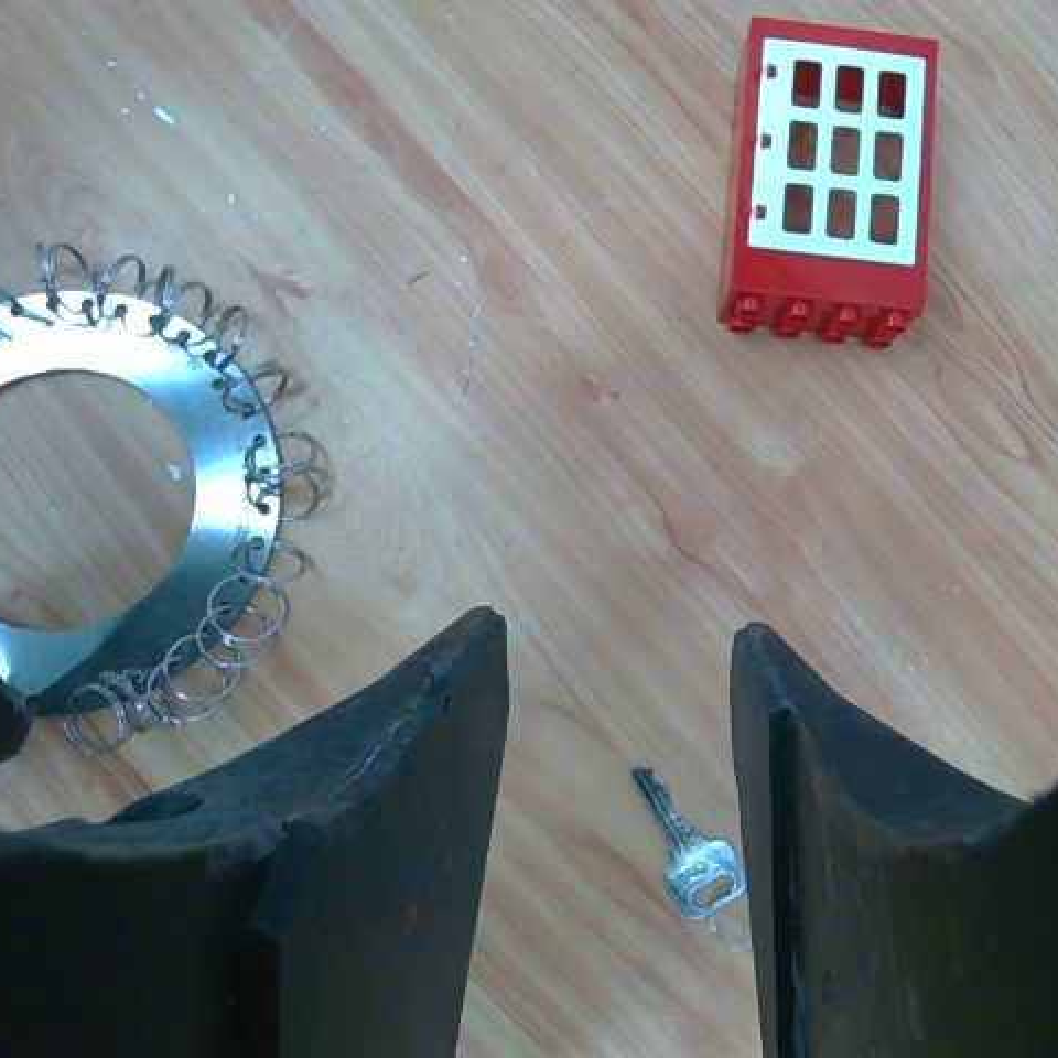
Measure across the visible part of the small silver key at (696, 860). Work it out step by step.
Physical span ≈ 5.0 cm
Edges: (651, 770), (721, 910)
Span in pixels = √((721 - 651)² + (910 - 770)²) = 157 px
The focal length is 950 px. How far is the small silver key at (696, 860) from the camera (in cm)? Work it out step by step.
Distance from the camera = focal length × physical span / span in pixels = 950 × 5.0 / 157 = 30.3 cm
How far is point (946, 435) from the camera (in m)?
0.331
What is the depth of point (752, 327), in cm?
32.3
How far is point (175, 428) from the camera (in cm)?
31.2
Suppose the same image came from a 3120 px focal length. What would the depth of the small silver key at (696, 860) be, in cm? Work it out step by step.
Distance from the camera = focal length × physical span / span in pixels = 3120 × 5.0 / 157 = 99.4 cm
